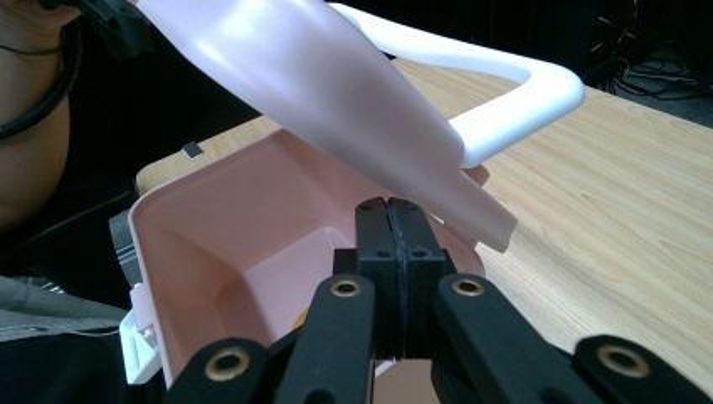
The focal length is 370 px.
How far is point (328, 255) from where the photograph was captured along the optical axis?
35.8 centimetres

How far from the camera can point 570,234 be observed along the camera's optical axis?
33.5 centimetres

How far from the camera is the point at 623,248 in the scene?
1.038ft

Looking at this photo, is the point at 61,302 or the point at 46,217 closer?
the point at 61,302

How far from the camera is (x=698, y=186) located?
1.148 feet

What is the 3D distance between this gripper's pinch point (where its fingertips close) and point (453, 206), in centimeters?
2.3

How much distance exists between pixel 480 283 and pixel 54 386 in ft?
1.125

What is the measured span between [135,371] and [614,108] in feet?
1.830

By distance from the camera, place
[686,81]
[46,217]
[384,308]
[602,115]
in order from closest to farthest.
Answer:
[384,308], [46,217], [602,115], [686,81]

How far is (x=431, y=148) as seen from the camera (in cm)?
9.6

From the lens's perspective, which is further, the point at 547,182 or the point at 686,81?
the point at 686,81

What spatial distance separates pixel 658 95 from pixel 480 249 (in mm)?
1916

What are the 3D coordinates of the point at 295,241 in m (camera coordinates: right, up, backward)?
(-0.063, -0.041, -0.377)

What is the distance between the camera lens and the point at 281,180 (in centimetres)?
33.4

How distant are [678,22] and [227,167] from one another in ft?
7.422

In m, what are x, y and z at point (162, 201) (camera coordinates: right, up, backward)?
(-0.150, 0.000, -0.282)

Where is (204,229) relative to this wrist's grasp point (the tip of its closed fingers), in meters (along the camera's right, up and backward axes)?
(-0.139, -0.018, -0.202)

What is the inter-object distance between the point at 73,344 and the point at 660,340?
474mm

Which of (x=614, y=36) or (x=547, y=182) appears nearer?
(x=547, y=182)

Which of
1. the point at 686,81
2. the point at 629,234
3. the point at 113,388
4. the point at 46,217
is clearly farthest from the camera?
the point at 686,81

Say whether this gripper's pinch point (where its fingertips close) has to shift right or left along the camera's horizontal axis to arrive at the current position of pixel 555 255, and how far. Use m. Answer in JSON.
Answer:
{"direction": "right", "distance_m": 0.169}

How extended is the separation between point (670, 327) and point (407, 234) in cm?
29.2

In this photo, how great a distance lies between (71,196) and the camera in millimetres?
441

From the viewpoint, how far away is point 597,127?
0.437m

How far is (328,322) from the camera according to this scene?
2.39 inches

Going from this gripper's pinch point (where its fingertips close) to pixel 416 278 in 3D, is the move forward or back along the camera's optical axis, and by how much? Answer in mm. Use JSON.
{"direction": "back", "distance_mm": 36}

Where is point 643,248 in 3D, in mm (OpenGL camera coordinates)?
(248, -40, -313)
